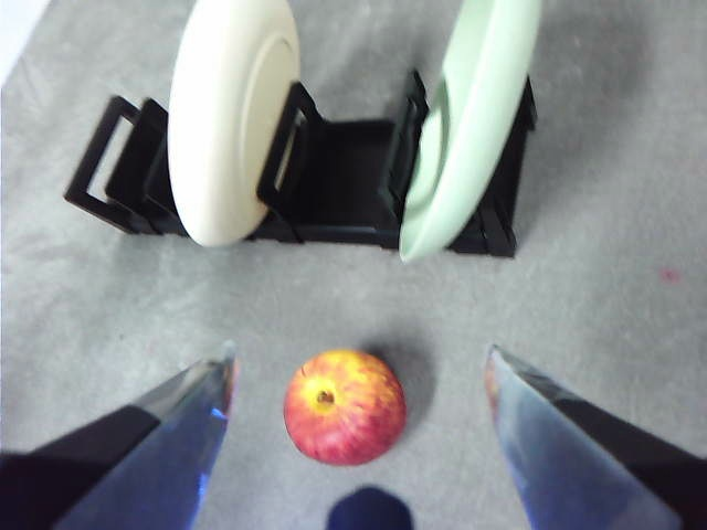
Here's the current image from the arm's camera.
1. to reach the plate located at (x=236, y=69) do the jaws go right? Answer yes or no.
no
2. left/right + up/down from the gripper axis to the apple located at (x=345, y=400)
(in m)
It's 0.009 m to the left and 0.105 m down.
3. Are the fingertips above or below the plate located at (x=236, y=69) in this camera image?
The fingertips appear below the plate located at (x=236, y=69) in the camera image.
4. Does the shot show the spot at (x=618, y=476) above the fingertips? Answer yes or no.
No.
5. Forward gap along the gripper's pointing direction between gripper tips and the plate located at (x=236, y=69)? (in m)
Approx. 0.199 m.
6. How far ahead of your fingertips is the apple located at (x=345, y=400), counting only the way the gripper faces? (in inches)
Estimated 4.9 in.
